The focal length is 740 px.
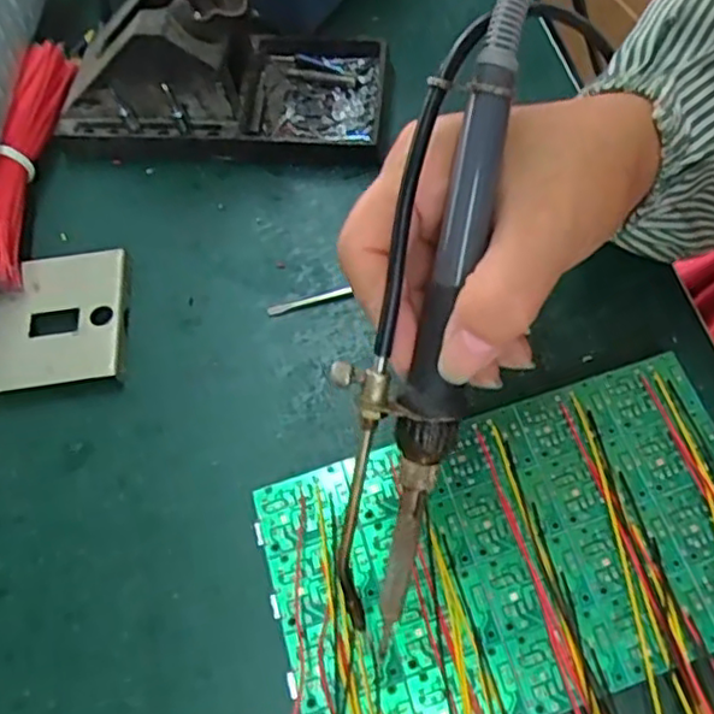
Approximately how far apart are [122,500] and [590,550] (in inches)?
7.05

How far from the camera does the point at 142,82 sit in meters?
0.347

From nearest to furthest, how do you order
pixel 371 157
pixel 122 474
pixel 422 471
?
pixel 422 471
pixel 122 474
pixel 371 157

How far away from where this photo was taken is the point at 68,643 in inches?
11.22

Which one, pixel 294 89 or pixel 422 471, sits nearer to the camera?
pixel 422 471

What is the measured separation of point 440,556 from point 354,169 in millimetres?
191

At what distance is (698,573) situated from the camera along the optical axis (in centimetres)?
25.7

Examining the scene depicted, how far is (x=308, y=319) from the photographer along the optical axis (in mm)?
330

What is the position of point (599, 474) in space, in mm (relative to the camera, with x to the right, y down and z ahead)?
(91, 44, 274)

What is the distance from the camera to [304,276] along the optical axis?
0.339 meters

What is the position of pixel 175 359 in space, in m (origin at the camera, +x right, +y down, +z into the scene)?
(-0.078, 0.000, 0.328)

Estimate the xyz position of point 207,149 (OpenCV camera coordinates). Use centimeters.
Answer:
(-7.4, -10.3, 36.5)

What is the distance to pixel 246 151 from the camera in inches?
14.29

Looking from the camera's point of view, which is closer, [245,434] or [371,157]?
[245,434]

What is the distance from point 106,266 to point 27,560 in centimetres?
12.5

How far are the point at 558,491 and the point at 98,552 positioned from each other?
17.5 centimetres

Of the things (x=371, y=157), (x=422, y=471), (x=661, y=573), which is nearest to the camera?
(x=422, y=471)

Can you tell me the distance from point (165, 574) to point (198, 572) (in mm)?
12

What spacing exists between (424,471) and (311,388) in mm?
102

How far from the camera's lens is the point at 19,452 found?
1.045ft

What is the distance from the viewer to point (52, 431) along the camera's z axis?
1.050 ft

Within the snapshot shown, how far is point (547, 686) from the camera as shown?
249 millimetres
